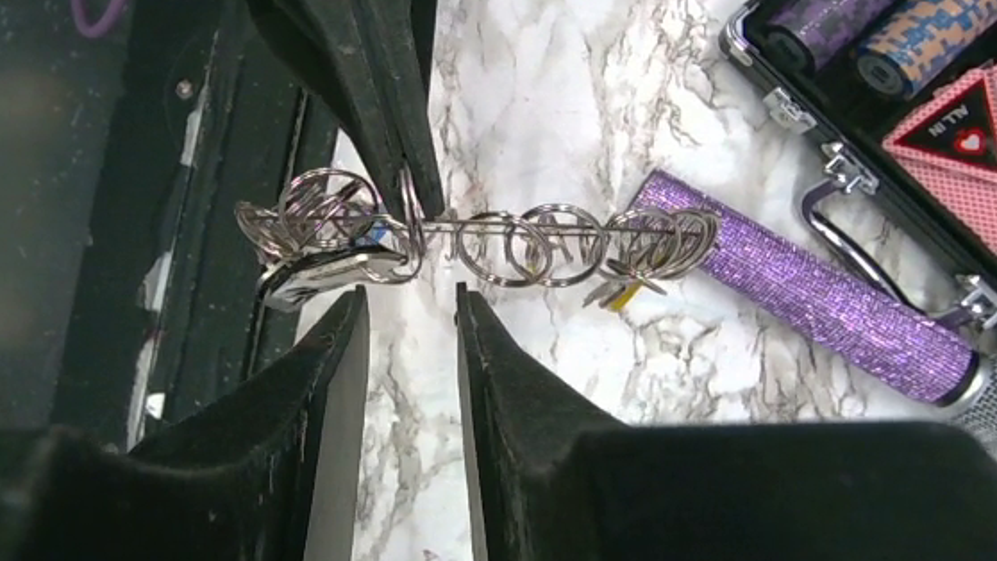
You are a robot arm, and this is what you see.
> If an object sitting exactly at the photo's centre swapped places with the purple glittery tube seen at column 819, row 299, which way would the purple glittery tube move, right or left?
Left.
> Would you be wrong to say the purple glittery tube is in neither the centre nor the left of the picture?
No.
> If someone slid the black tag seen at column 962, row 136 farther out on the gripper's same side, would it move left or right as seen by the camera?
Right.
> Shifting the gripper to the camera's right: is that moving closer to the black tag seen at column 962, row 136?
Yes.
